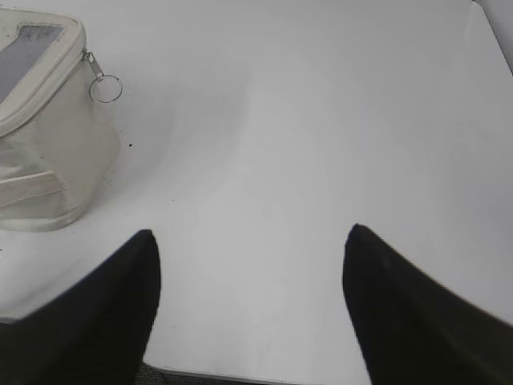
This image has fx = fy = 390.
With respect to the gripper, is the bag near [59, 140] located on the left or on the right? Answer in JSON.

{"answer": "left"}

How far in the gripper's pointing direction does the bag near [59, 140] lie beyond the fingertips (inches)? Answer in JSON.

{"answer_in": 8}

